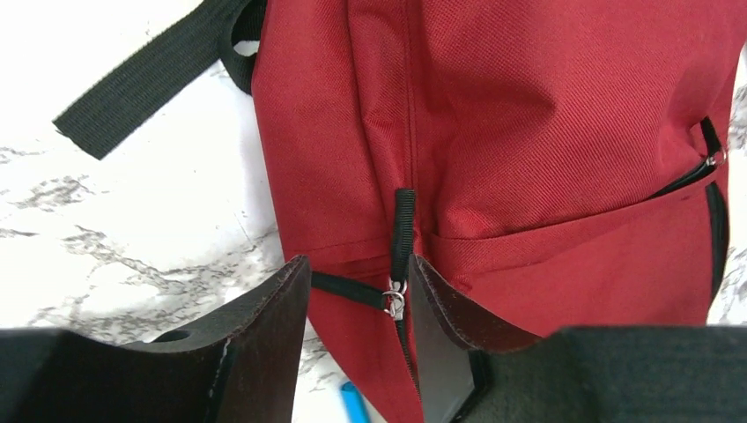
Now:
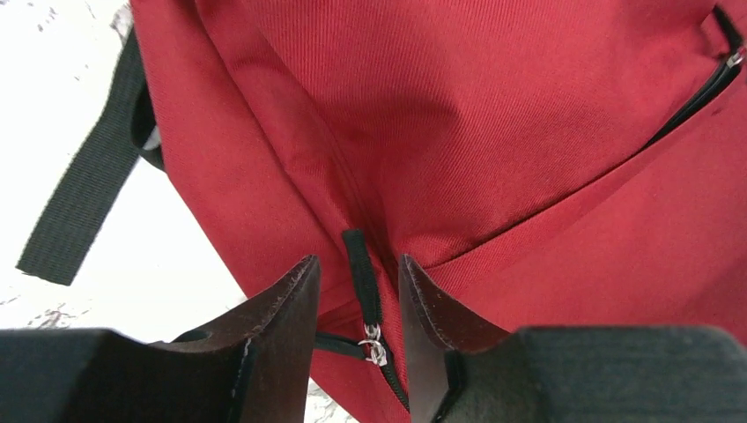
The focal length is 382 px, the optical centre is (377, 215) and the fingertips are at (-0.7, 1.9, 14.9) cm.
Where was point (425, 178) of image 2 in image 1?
[489, 161]
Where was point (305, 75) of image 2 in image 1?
[436, 37]
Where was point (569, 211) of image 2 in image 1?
[583, 230]
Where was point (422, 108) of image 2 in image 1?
[525, 97]
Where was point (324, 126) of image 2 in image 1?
[410, 93]
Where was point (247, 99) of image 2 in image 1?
[354, 45]
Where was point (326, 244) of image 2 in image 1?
[373, 198]
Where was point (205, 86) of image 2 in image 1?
[323, 19]
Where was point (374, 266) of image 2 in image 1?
[414, 229]
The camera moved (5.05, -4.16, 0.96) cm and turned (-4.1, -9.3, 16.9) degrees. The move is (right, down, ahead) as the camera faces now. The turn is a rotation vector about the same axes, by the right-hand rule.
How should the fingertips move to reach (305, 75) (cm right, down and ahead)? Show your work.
Match in image 1: (436, 37)
Lens distortion: small
Without the rotation = (436, 37) rotated by (4.1, 9.3, -16.9) degrees = (441, -23)
Parallax in x = 441 − 305 = 136 px
Pixels from centre = 441 − 377 = 64 px
Depth = (focal length × move right − pixels from centre × move ahead) ÷ parallax = (382 × 5.05 − 64 × 0.96) ÷ 136 = (1929.1 − 61.44) ÷ 136 = 1867.66 ÷ 136 = 13.7 cm
Right of the camera = (x − centre x) × depth ÷ focal length = (305 − 377) × 13.7 ÷ 382 = -2.6 cm
Down from the camera = (y − centre y) × depth ÷ focal length = (75 − 215) × 13.7 ÷ 382 = -5.0 cm
From the fingertips = (right, down, depth) − fingertips = (-2.6, -5.0, 13.7) − (-0.7, 1.9, 14.9) = (-1.9, -6.9, -1.2) cm
If I closed now, would that point be between the fingertips? no
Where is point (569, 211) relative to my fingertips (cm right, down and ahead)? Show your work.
Match in image 1: (583, 230)
Lens distortion: small
Without the rotation = (583, 230) rotated by (4.1, 9.3, -16.9) degrees = (663, 126)
Parallax in x = 663 − 569 = 94 px
Pixels from centre = 663 − 377 = 286 px
Depth = (focal length × move right − pixels from centre × move ahead) ÷ parallax = (382 × 5.05 − 286 × 0.96) ÷ 94 = (1929.1 − 274.56) ÷ 94 = 1654.54 ÷ 94 = 17.6 cm
Right of the camera = (x − centre x) × depth ÷ focal length = (569 − 377) × 17.6 ÷ 382 = 8.8 cm
Down from the camera = (y − centre y) × depth ÷ focal length = (211 − 215) × 17.6 ÷ 382 = -0.2 cm
From the fingertips = (right, down, depth) − fingertips = (8.8, -0.2, 17.6) − (-0.7, 1.9, 14.9) = (9.5, -2.1, 2.7) cm
If I closed now, would that point be between the fingertips? no
